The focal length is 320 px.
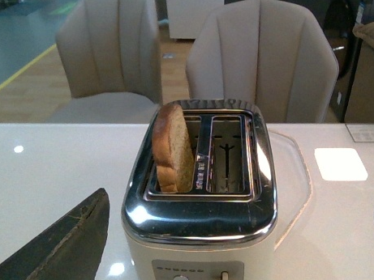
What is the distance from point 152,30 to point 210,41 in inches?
14.32

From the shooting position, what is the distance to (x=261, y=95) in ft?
3.810

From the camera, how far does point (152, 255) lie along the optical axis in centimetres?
28.8

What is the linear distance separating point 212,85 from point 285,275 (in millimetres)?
751

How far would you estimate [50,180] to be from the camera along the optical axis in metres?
0.646

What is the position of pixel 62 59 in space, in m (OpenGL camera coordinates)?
(-0.530, 0.348, -1.422)

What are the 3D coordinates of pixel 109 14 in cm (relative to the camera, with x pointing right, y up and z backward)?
(-32.1, 52.9, -136.4)

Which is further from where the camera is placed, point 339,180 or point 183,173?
point 339,180

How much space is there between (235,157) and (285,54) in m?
0.733

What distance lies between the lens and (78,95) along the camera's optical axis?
152.8 centimetres

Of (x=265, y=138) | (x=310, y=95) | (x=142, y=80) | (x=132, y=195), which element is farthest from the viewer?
(x=142, y=80)

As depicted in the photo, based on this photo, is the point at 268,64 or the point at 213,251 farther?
the point at 268,64

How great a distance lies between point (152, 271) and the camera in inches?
11.86

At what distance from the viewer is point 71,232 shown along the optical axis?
0.266 ft

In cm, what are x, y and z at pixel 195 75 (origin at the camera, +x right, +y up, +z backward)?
(2.7, 20.7, -103.0)

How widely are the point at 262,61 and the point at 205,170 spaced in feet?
2.816

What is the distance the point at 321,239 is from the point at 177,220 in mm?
298

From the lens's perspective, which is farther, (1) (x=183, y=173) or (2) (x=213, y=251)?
(1) (x=183, y=173)

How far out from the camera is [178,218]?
288mm

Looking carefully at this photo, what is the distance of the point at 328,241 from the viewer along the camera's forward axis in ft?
1.557

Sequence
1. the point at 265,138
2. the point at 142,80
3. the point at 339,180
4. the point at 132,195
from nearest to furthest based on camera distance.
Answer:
the point at 132,195 → the point at 265,138 → the point at 339,180 → the point at 142,80

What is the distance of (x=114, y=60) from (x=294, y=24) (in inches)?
31.51

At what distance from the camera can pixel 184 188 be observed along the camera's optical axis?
350mm
